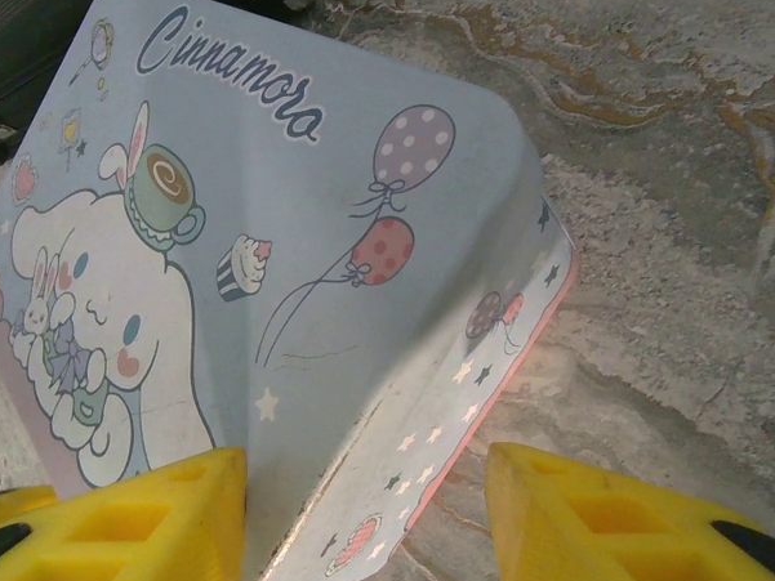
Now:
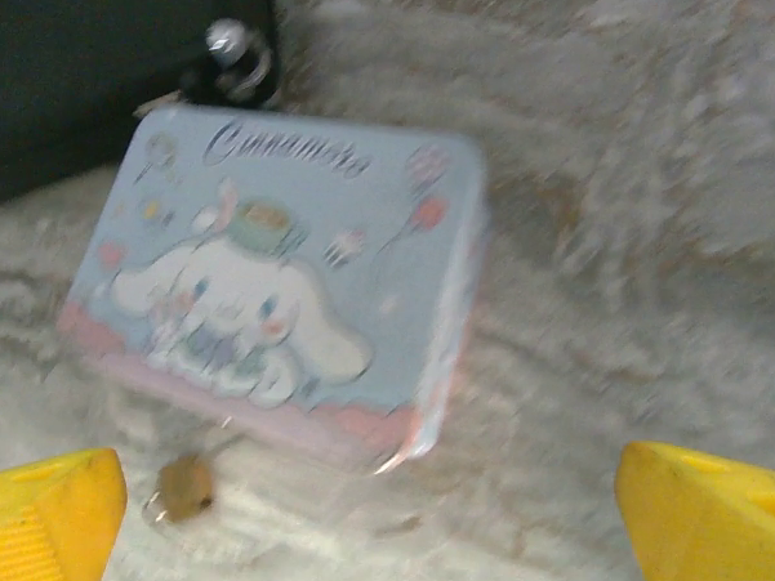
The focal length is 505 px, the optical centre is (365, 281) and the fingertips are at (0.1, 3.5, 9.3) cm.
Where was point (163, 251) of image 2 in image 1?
[64, 196]
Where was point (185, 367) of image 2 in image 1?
[39, 370]
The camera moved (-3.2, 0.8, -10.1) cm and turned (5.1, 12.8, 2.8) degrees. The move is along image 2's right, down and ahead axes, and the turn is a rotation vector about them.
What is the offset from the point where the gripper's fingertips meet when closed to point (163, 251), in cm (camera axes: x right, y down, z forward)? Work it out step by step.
In image 1: (64, 196)
Lens distortion: small
Without the rotation = (64, 196) rotated by (-5.1, -12.8, -2.8) degrees = (-115, 251)
Parallax in x = -115 − 163 = -278 px
Pixels from centre = -115 − 365 = -480 px
Depth = (focal length × move right − pixels from centre × move ahead) / parallax = (505 × (-3.2) − (-480) × (-10.1)) / (-278) = (-1616 − 4848) / (-278) = -6464 / (-278) = 23.3 cm
Right of the camera = (x − centre x) × depth / focal length = (163 − 365) × 23.3 / 505 = -9.3 cm
Down from the camera = (y − centre y) × depth / focal length = (251 − 281) × 23.3 / 505 = -1.4 cm
Offset = (right, down, depth) − fingertips = (-9.3, -1.4, 23.3) − (0.1, 3.5, 9.3) = (-9.4, -4.9, 14.0) cm
Between the fingers? no
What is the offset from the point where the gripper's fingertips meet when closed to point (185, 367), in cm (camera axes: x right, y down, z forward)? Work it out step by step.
In image 1: (39, 370)
Lens distortion: small
Without the rotation = (39, 370) rotated by (-5.1, -12.8, -2.8) degrees = (-156, 464)
Parallax in x = -156 − 185 = -341 px
Pixels from centre = -156 − 365 = -521 px
Depth = (focal length × move right − pixels from centre × move ahead) / parallax = (505 × (-3.2) − (-521) × (-10.1)) / (-341) = (-1616 − 5262.1) / (-341) = -6878.1 / (-341) = 20.2 cm
Right of the camera = (x − centre x) × depth / focal length = (185 − 365) × 20.2 / 505 = -7.2 cm
Down from the camera = (y − centre y) × depth / focal length = (367 − 281) × 20.2 / 505 = 3.4 cm
Offset = (right, down, depth) − fingertips = (-7.2, 3.4, 20.2) − (0.1, 3.5, 9.3) = (-7.3, -0.1, 10.9) cm
Between the fingers? no
